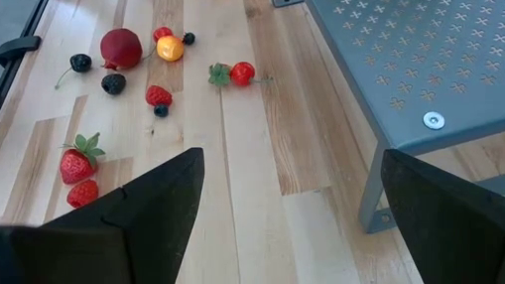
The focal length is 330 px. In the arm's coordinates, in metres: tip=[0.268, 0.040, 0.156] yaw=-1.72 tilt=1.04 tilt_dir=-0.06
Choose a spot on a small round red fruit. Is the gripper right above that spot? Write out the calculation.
Small round red fruit: at (241, 71)
Going straight down, the gripper lands at: (311, 271)
Offset right in the image ≈ -0.057 m
Offset up in the image ≈ 0.191 m
Image right, in the arm's axes = (cos(yaw), sin(yaw)) = (cos(-1.72), sin(-1.72)) = (-0.149, -0.989)
Image up, in the arm's axes = (-sin(yaw), cos(yaw)) = (0.989, -0.149)
Move = offset right · image right + offset up · image up = -0.057 · (-0.149, -0.989) + 0.191 · (0.989, -0.149) = (0.197, 0.028) m
Target = tip + move = (0.268, 0.040) + (0.197, 0.028) = (0.465, 0.068) m
Distance to move = √(0.197² + 0.028²) = 0.199 m
Lined up (within 0.02 m)? 0.199 ≥ 0.02, so no
